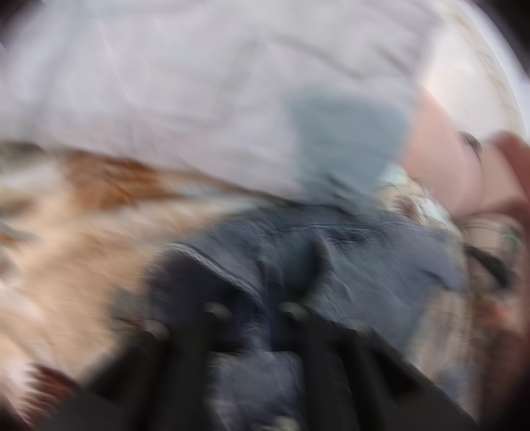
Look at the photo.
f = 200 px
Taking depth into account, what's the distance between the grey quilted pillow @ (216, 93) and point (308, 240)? 12.6 cm
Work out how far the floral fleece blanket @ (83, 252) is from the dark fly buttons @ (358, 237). 23.9 cm
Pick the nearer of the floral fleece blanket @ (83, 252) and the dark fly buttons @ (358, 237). the floral fleece blanket
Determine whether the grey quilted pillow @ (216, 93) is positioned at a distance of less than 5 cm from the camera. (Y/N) N
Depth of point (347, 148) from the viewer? 12.3 cm
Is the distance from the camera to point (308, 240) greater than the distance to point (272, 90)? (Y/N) Y
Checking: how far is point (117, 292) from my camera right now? 11.2 cm
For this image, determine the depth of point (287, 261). 15.4 cm
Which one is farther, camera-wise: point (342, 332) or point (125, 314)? point (125, 314)
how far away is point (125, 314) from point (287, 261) 12.9 cm
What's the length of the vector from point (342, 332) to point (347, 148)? 11.4 cm
